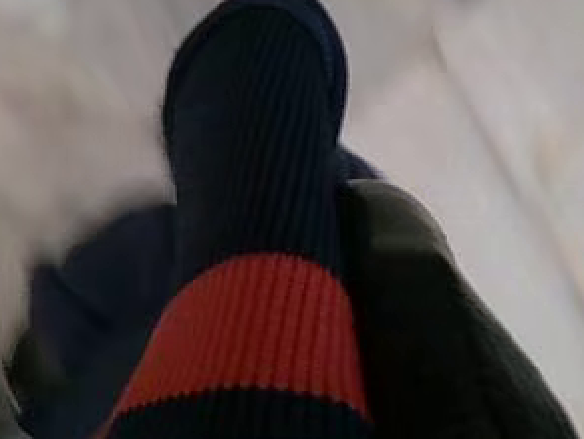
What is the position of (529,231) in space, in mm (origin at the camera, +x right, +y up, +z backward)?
(197, -10, -706)

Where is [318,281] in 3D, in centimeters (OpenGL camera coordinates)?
(0.2, -0.5, -6.4)

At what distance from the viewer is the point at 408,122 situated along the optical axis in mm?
685

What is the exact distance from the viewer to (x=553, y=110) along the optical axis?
2.318 feet

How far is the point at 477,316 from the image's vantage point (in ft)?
0.22

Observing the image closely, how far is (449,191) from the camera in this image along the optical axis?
0.69m

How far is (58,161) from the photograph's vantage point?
2.114ft

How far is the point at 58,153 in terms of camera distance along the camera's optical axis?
644mm

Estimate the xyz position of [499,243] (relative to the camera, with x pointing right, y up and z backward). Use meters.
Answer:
(0.172, -0.020, -0.702)

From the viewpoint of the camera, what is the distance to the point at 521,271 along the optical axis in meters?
0.71

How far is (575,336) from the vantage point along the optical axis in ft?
2.35

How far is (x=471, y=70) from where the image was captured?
693 millimetres
